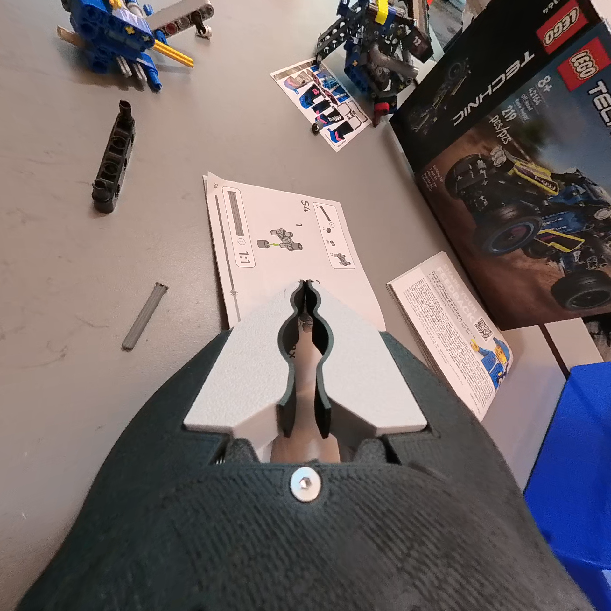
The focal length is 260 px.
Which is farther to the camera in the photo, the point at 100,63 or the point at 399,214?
the point at 399,214

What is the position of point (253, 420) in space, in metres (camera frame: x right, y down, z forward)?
(-0.013, 0.029, 0.065)

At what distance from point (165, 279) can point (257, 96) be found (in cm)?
16.3

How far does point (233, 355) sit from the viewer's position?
0.274 ft

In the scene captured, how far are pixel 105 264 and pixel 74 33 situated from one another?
0.393 ft

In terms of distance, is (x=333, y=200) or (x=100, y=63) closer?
(x=100, y=63)

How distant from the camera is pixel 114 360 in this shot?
0.11 metres

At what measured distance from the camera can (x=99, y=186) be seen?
0.366 feet

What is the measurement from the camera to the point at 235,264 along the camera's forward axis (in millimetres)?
145

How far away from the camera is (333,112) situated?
235mm

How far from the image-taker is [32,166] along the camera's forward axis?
0.365ft

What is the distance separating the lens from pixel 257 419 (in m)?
0.07

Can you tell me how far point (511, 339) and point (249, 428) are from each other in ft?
1.08

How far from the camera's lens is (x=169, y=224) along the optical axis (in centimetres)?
13.4

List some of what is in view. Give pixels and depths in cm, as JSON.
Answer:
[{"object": "open instruction sheet", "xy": [281, 238], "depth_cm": 16.7}, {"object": "grey axle", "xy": [143, 317], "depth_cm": 11.5}, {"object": "lego box", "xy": [516, 165], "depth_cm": 21.2}, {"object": "booklet", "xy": [452, 333], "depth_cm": 22.3}, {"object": "sticker sheet", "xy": [324, 99], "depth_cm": 23.4}, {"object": "blue bin", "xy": [578, 463], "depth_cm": 21.9}]

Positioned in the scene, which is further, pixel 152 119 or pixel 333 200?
pixel 333 200

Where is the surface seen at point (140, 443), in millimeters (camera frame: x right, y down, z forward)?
(-38, 32, 60)

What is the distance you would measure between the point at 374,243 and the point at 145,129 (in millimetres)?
169
